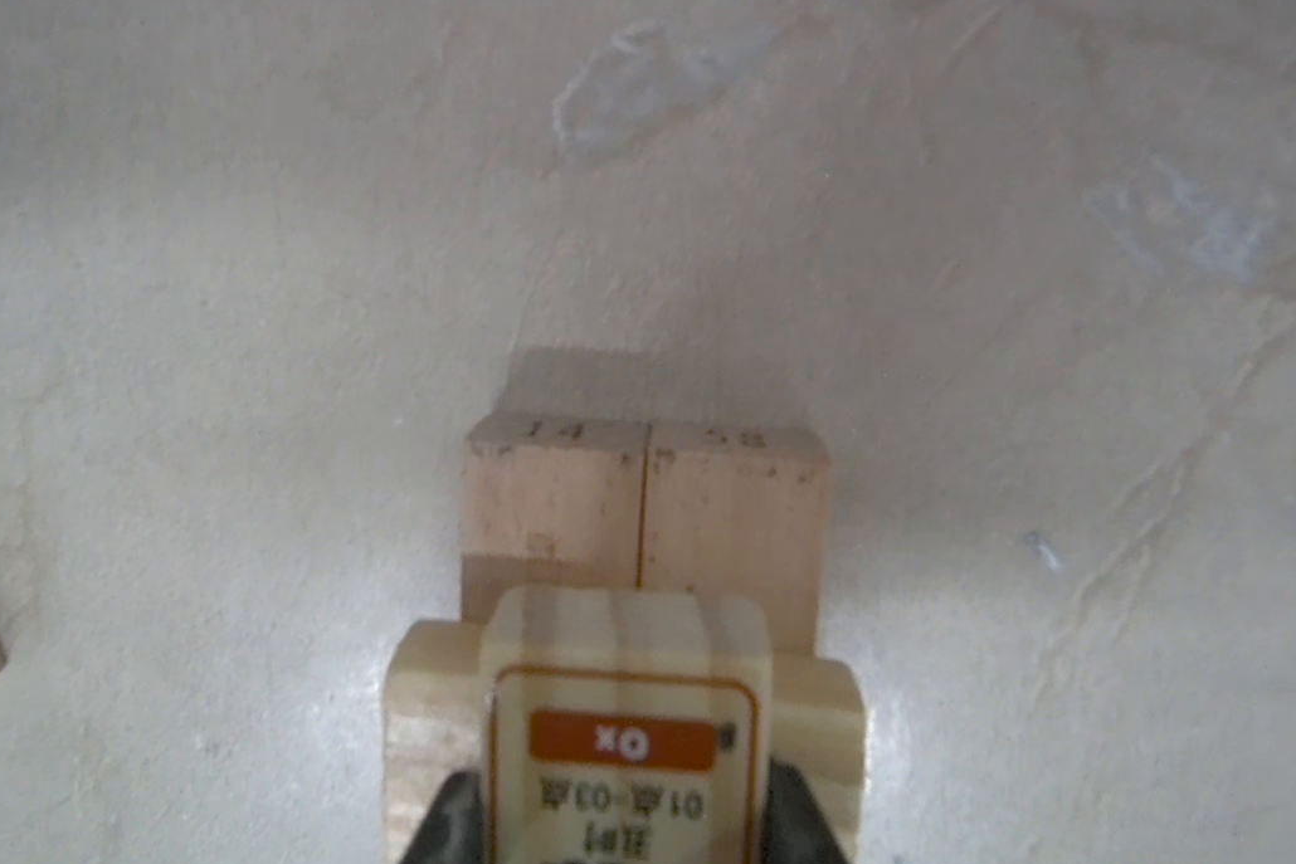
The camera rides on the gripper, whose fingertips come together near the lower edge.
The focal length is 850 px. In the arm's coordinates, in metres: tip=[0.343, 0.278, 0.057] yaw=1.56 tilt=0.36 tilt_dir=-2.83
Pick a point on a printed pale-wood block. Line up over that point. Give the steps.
Printed pale-wood block: pixel (622, 683)
Going straight down, the gripper lands at: (610, 832)
Offset right in the picture ≈ 0.002 m
Offset up in the picture ≈ 0.019 m
Picture right, in the arm's axes = (cos(yaw), sin(yaw)) = (cos(1.56), sin(1.56)) = (0.011, 1.000)
Picture up, in the arm's axes = (-sin(yaw), cos(yaw)) = (-1.000, 0.011)
Move = offset right × picture right + offset up × picture up = 0.002 × (0.011, 1.000) + 0.019 × (-1.000, 0.011) = (-0.019, 0.002) m
Goal = tip + move = (0.343, 0.278) + (-0.019, 0.002) = (0.324, 0.280) m
Distance to move = √((-0.019)² + 0.002²) = 0.019 m
Lined up to begin with (within 0.02 m)? 0.019 < 0.02, so yes
